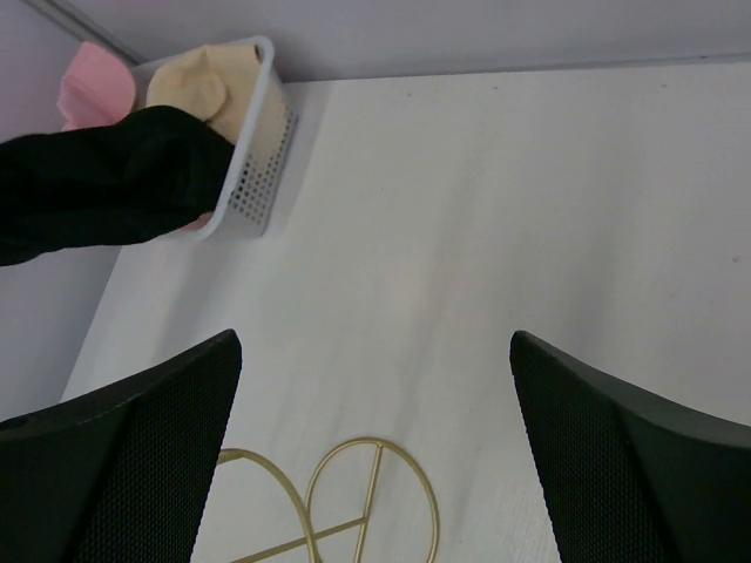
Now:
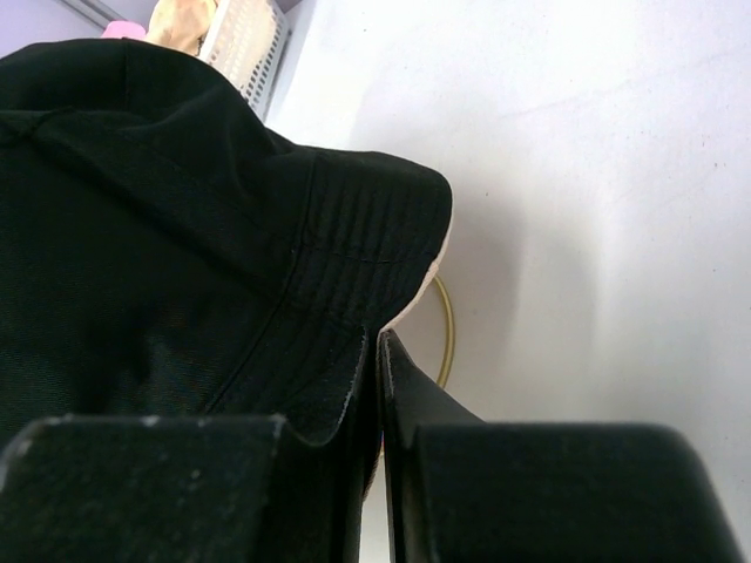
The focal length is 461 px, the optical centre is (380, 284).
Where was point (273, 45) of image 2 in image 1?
[284, 138]
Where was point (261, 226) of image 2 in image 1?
out of view
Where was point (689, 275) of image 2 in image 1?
out of view
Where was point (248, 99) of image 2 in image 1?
[257, 208]
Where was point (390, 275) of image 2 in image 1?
out of view
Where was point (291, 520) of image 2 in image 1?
on the gripper
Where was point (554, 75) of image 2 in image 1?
hidden
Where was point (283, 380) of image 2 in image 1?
out of view
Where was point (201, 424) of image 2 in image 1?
on the gripper
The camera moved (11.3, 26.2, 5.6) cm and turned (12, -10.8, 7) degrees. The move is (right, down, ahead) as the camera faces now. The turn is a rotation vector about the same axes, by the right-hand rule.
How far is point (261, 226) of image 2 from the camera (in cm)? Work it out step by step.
In image 1: out of view, so can't triangulate
Depth by eye ≈ 18.4 cm
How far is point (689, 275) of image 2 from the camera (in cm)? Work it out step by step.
In image 1: out of view, so can't triangulate
Depth by eye ≈ 19.1 cm
